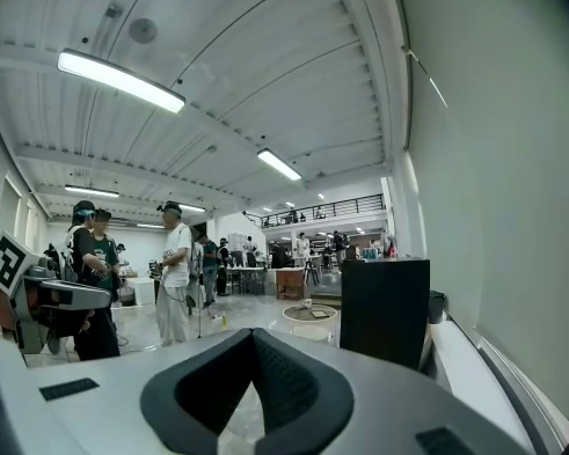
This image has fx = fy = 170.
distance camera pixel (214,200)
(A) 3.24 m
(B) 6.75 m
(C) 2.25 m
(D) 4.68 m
D
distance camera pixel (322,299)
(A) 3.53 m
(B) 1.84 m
A
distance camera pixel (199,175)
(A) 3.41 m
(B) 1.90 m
A
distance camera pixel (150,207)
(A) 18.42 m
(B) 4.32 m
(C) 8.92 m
B
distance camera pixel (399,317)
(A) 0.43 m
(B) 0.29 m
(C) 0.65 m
C
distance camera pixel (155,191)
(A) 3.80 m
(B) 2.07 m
A
